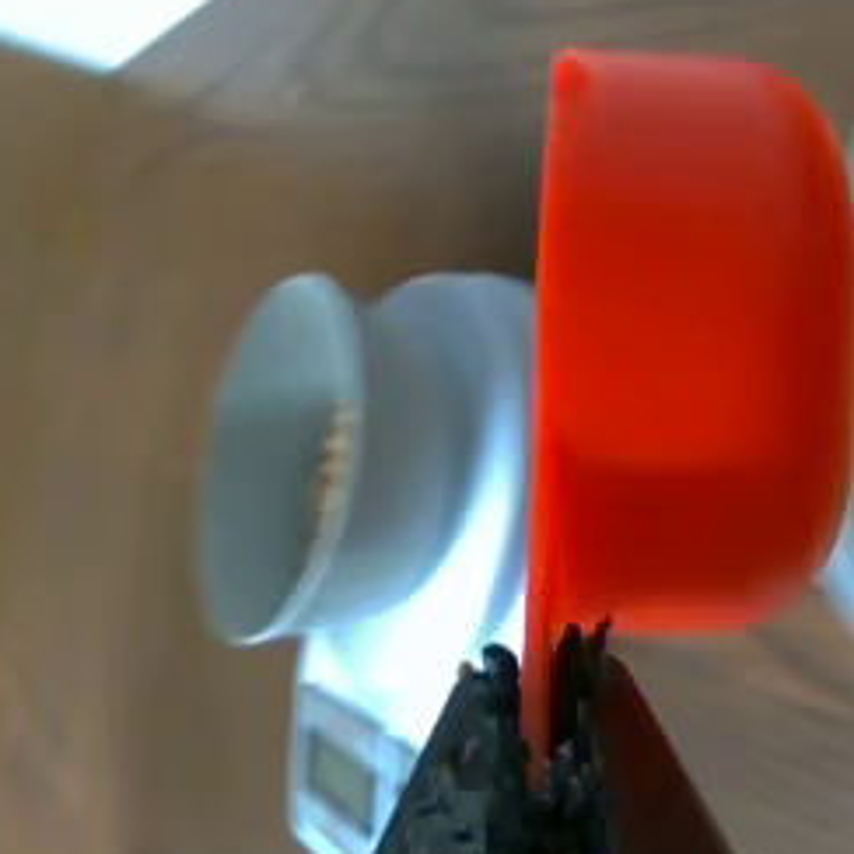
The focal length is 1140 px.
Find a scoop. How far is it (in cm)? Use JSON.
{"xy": [698, 229], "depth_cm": 9.9}
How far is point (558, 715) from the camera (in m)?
0.085
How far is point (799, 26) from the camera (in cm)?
32.7
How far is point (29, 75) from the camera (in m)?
1.058
